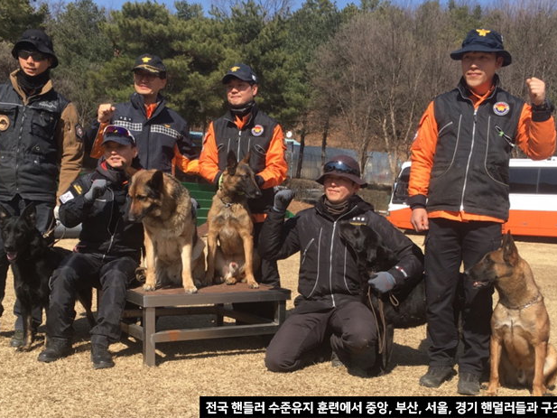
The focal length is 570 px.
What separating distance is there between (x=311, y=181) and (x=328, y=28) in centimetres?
1433

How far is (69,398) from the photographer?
3411 mm

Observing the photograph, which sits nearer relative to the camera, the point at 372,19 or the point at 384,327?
the point at 384,327

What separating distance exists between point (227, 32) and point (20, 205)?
25.7 m

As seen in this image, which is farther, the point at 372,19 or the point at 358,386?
the point at 372,19

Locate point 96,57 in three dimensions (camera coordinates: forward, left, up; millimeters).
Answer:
(33718, 10827, 9005)

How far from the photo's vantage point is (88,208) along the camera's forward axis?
172 inches

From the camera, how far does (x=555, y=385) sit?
12.9 feet

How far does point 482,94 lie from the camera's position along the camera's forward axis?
3.88 meters

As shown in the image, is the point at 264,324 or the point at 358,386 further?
the point at 264,324

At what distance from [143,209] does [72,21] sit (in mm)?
36751

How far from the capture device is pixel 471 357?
3817mm

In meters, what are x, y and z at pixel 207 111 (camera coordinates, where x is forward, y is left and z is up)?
(26.66, 3.35, 4.58)

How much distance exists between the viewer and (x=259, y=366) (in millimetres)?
4282

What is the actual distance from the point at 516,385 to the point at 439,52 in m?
25.7

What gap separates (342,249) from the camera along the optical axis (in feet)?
13.8

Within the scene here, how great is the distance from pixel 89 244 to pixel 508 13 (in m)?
31.7

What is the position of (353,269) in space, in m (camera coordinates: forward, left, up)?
(4.24, -0.56, -0.45)

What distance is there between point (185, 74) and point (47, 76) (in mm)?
21603

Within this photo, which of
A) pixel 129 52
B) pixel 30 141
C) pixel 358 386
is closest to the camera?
pixel 358 386

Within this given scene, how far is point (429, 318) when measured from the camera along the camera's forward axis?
3.97m

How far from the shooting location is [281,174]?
4.87 meters

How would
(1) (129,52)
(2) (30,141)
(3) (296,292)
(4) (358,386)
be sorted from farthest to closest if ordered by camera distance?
(1) (129,52) → (3) (296,292) → (2) (30,141) → (4) (358,386)
